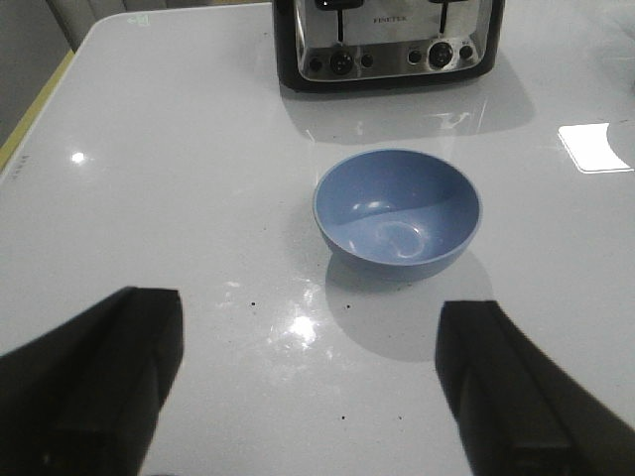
camera range to the surface at (582, 77)	0.594 m.
the surface at (371, 379) rearward offset from the surface at (2, 421)	0.284 m.
the surface at (173, 318)/the surface at (271, 429) farther from lens	The surface at (271, 429).
the surface at (133, 34) z distance from camera	0.758 m.
estimated depth of the surface at (571, 425)	0.072 m.
